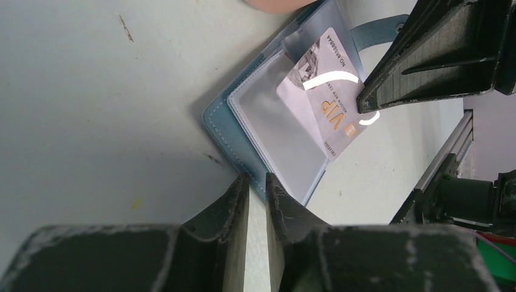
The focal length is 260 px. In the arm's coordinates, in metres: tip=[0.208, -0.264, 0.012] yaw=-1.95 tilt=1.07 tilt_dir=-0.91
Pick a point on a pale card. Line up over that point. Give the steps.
Pale card: pixel (331, 100)
Going straight down, the gripper lands at: (247, 176)
Gap right in the image ≈ 0.060 m
Gap up in the image ≈ 0.049 m
Image right, in the arm's axes = (cos(yaw), sin(yaw)) = (cos(-1.95), sin(-1.95)) = (-0.370, -0.929)
Image up, in the arm's axes = (-sin(yaw), cos(yaw)) = (0.929, -0.370)
Move = gap right × image right + gap up × image up = 0.060 × (-0.370, -0.929) + 0.049 × (0.929, -0.370) = (0.023, -0.074) m
New position = tip + move = (0.208, -0.264) + (0.023, -0.074) = (0.231, -0.338) m
Distance to move = √(0.023² + (-0.074)²) = 0.077 m
Lined up to begin with (within 0.02 m)? 0.077 ≥ 0.02, so no
